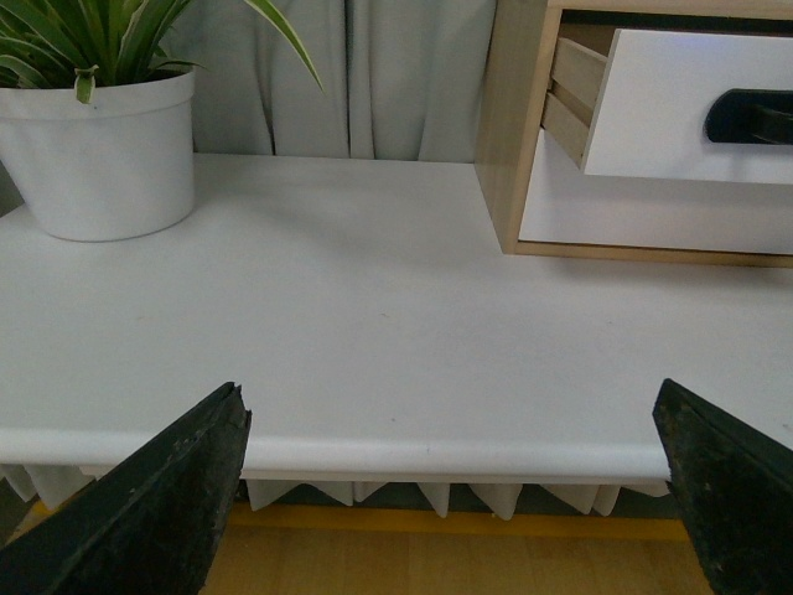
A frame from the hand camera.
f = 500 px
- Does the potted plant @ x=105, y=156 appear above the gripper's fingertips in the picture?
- Yes.
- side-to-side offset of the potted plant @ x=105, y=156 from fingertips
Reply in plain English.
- To be in line with the potted plant @ x=105, y=156, the fingertips should slide 24.4 centimeters left.
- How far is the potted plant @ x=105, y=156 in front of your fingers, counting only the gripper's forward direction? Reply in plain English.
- To be level with the potted plant @ x=105, y=156, the gripper must still advance 32.5 centimeters.
